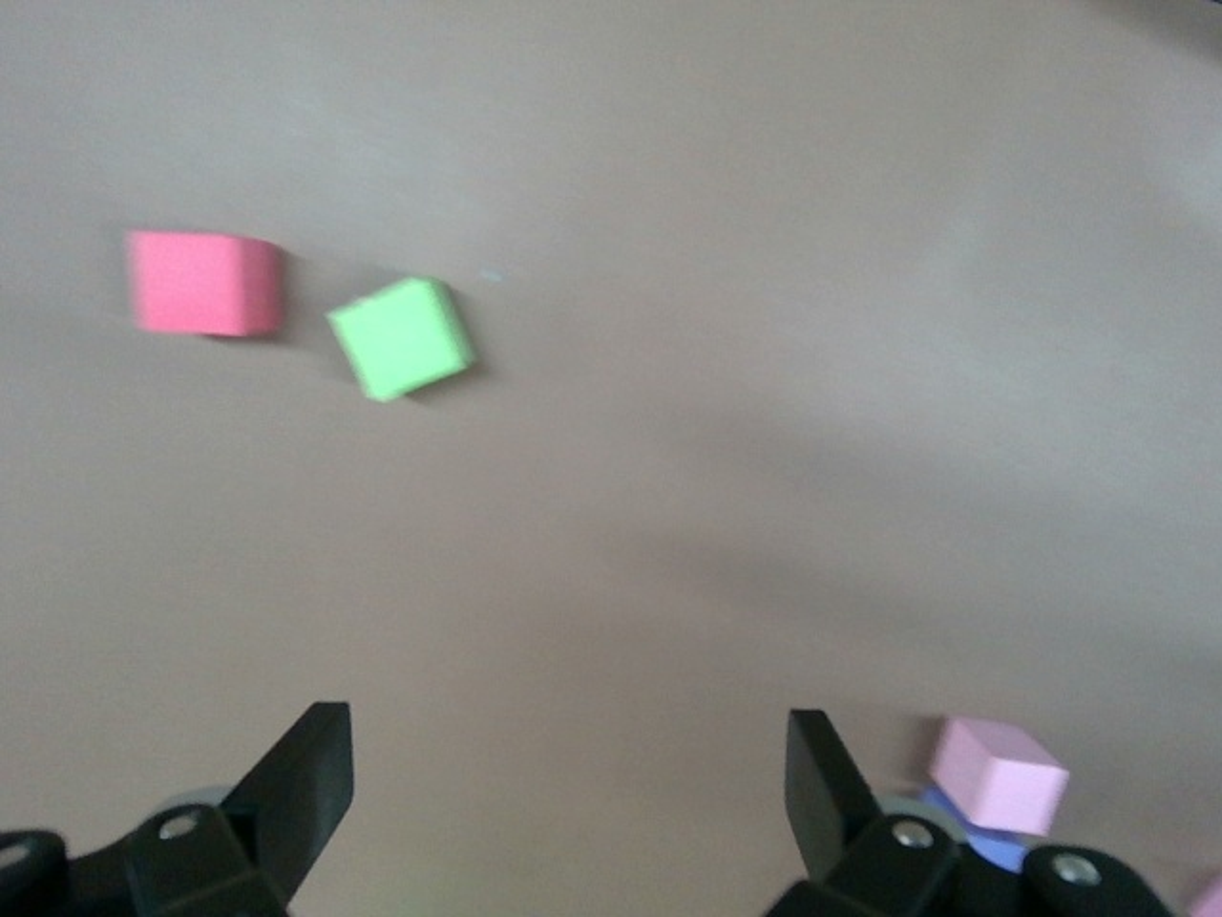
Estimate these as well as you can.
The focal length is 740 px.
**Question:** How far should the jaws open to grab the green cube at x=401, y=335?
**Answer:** 0.074 meters.

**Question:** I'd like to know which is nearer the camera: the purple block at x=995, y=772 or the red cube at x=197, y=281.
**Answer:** The red cube.

